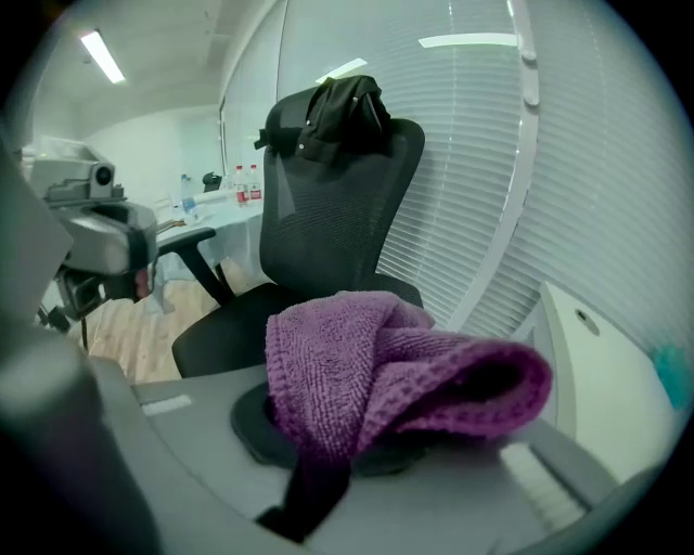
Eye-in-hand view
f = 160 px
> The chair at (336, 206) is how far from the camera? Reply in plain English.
The distance from the camera to the chair at (336, 206) is 43.2 cm.
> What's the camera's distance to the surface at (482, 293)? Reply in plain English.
The estimated depth of the surface at (482, 293) from the camera is 34.2 cm.
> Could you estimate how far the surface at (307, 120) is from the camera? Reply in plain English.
Along the camera's viewing axis, the surface at (307, 120) is 32.4 cm out.
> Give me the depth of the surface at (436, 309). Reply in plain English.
Measured from the camera, the surface at (436, 309) is 47.5 cm away.
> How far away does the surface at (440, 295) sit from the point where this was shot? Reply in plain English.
From where the picture was taken, the surface at (440, 295) is about 45.1 cm away.
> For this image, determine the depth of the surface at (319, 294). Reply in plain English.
The depth at the surface at (319, 294) is 54.2 cm.
